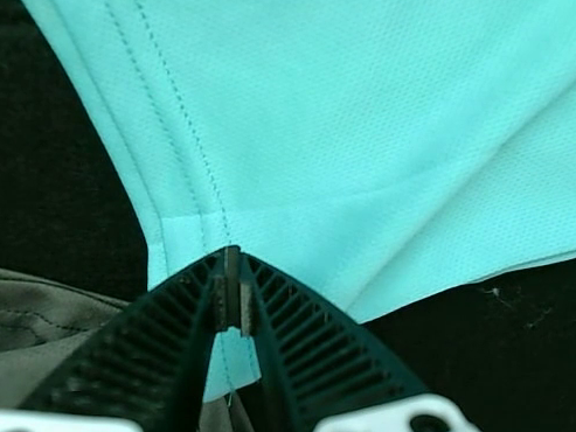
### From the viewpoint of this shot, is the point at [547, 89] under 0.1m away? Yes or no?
no

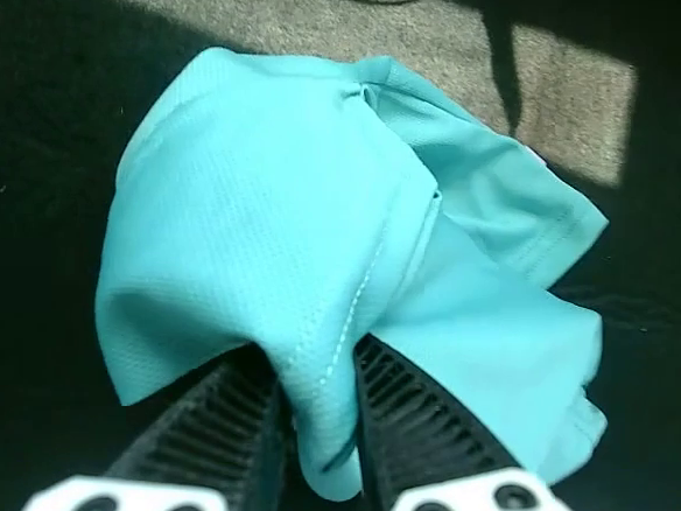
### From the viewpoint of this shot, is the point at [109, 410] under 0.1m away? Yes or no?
no

